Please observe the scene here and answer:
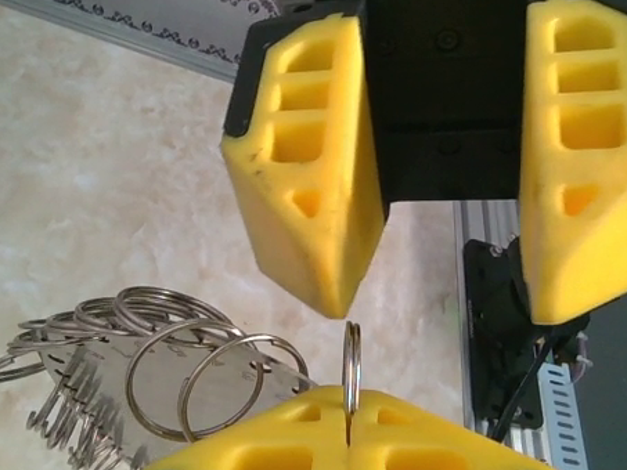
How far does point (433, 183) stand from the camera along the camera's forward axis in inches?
6.37

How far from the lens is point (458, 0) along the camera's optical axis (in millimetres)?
130

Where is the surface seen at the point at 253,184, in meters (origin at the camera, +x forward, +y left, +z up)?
(0.101, 0.011, 0.009)

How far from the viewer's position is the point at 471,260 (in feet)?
1.921

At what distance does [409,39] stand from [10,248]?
0.410 meters

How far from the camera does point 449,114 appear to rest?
0.149 meters

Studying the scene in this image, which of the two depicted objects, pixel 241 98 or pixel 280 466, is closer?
pixel 280 466

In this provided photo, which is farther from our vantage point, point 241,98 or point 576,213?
point 241,98

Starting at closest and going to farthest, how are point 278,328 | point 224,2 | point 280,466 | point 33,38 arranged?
1. point 280,466
2. point 278,328
3. point 33,38
4. point 224,2

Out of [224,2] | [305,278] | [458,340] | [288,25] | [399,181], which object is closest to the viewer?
[305,278]

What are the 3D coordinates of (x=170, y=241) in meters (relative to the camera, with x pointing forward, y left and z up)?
(0.494, 0.126, -0.005)

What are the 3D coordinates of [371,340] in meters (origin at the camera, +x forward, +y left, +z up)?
(0.501, -0.054, -0.097)

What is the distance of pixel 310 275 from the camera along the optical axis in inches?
3.71

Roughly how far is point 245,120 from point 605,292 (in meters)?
0.074

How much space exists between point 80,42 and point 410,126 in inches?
21.46

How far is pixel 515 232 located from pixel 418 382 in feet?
0.822

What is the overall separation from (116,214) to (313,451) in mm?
456

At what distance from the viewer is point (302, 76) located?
0.113 meters

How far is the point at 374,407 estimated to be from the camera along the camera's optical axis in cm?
8.4

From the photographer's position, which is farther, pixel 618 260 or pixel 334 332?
pixel 334 332

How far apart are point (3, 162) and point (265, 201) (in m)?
0.468

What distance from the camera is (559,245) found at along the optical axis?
3.13 inches

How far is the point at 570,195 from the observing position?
0.085 meters
